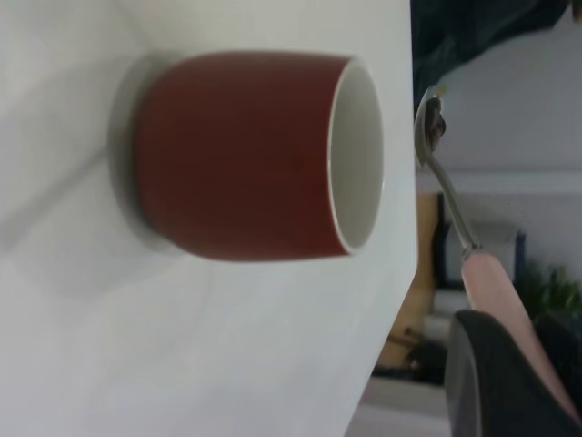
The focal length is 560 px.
Prompt: In the actual world, the red cup at column 255, row 155 is how far from the surface at column 55, row 225?
a: 8 centimetres
b: 4 centimetres
c: 2 centimetres
Response: a: 8 centimetres

Prompt: Which is further into the scene, the surface at column 344, row 224 or the red cup at column 255, row 155?
a: the surface at column 344, row 224
b: the red cup at column 255, row 155
Response: a: the surface at column 344, row 224

Prompt: Distance of the surface at column 248, row 179 from the lens?
a: 43 centimetres
b: 21 centimetres
Response: b: 21 centimetres

Prompt: Hey, which is nearer the camera, the surface at column 565, row 75 or the surface at column 55, row 225?
a: the surface at column 55, row 225
b: the surface at column 565, row 75
Response: a: the surface at column 55, row 225

Prompt: how much behind the surface at column 202, row 73 is the surface at column 306, row 323
a: 20 centimetres
b: 36 centimetres
Response: a: 20 centimetres

Prompt: From this vantage point, how far off is the surface at column 557, row 226?
a: 171 centimetres
b: 112 centimetres
c: 73 centimetres
Response: a: 171 centimetres

